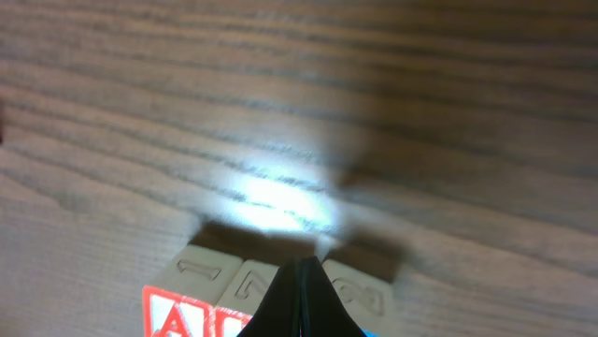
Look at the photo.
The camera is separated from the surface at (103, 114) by 0.134 meters.
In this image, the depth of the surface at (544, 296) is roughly 0.113 meters.
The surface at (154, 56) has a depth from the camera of 0.120 meters.
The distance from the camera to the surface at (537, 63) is 0.093 meters.
